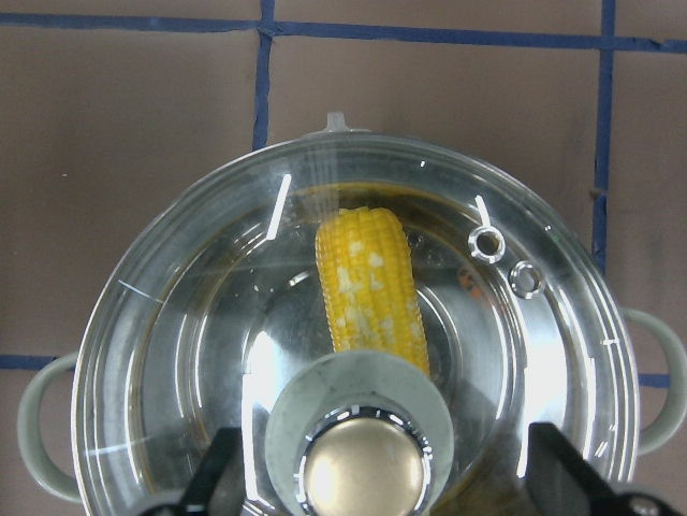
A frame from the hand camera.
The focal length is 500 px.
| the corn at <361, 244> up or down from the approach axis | Up. |
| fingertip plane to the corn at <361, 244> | 10.3 cm. |
